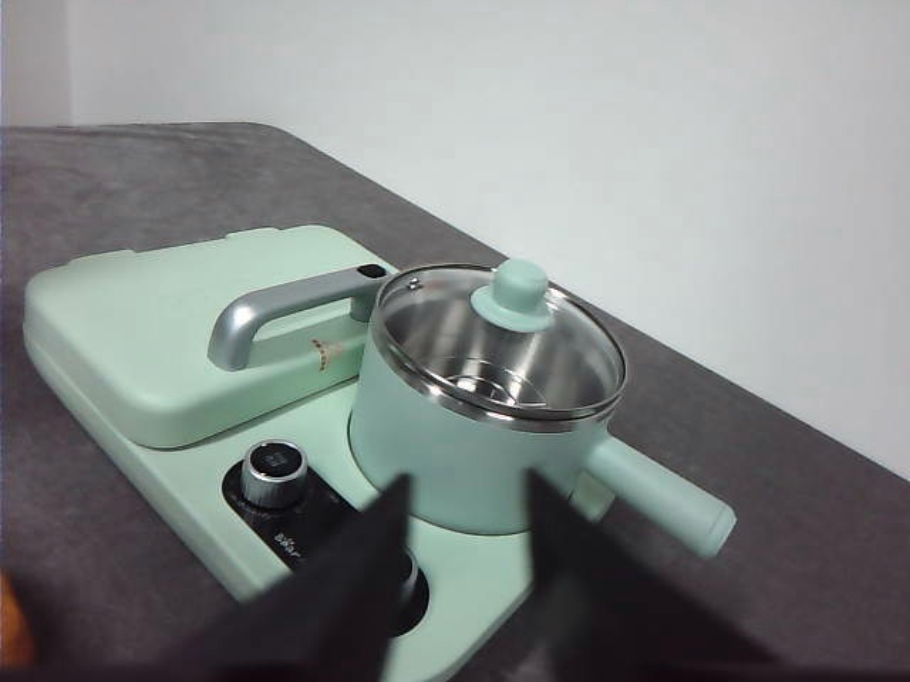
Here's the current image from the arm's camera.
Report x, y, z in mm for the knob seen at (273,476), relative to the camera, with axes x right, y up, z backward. (-101, -72, -335)
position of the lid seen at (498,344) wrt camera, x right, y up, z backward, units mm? (19, -3, -387)
